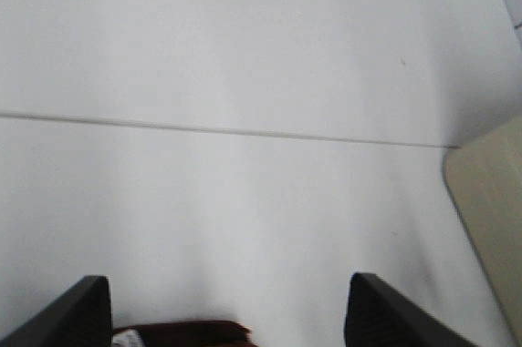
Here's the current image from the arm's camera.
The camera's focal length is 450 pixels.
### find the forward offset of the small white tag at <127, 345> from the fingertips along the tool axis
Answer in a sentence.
The gripper's remaining advance to be level with the small white tag at <127, 345> is 10.7 cm.

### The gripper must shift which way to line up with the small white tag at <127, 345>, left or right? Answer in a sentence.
For alignment with the small white tag at <127, 345>, the direction of travel is left.

